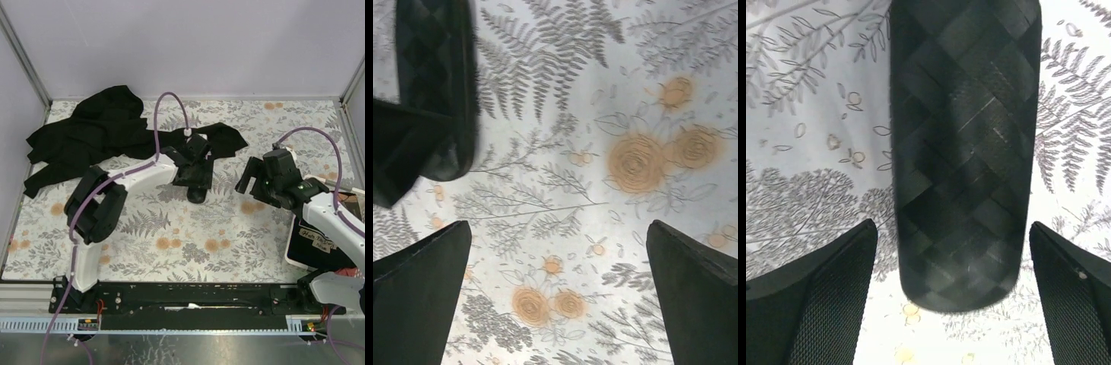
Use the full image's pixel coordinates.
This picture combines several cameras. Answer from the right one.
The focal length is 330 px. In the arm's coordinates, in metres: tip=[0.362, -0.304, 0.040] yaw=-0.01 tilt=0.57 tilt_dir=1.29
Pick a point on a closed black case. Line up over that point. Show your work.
Closed black case: pixel (962, 137)
Where the gripper would land: (954, 227)
Error right in the picture ≈ 0.002 m
Error up in the picture ≈ 0.043 m
Picture right, in the arm's axes = (cos(yaw), sin(yaw)) = (cos(-0.01), sin(-0.01)) = (1.000, -0.010)
Picture up, in the arm's axes = (-sin(yaw), cos(yaw)) = (0.010, 1.000)
Move = error right × picture right + error up × picture up = 0.002 × (1.000, -0.010) + 0.043 × (0.010, 1.000) = (0.002, 0.043) m
New position = tip + move = (0.362, -0.304) + (0.002, 0.043) = (0.364, -0.261) m
Length of the move = √(0.002² + 0.043²) = 0.043 m
Lined up already (within 0.02 m)? 0.043 ≥ 0.02, so no
